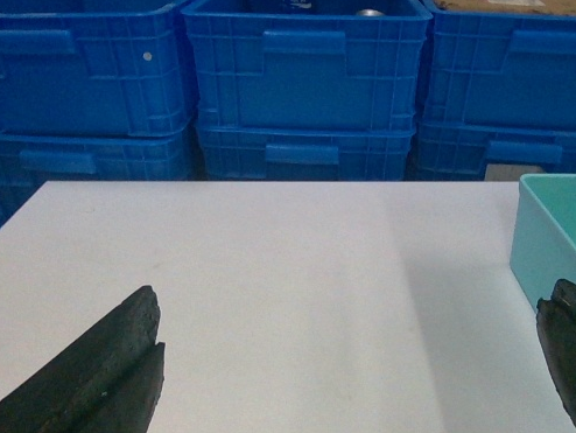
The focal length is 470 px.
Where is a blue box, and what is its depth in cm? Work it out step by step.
Position in the image: (332, 69)
Edge pixels: (194, 50), (419, 52)
Span in the image = √((419 − 194)² + (52 − 50)²) = 225 px
Actual span ≈ 28.8 cm
Depth = focal length × actual span ÷ span in the image = 470 × 28.8 ÷ 225 = 60.2 cm
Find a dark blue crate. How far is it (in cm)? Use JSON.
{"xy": [12, 165], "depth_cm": 64.8}
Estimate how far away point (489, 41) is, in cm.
62.1
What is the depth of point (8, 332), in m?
0.411
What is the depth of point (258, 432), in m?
0.331
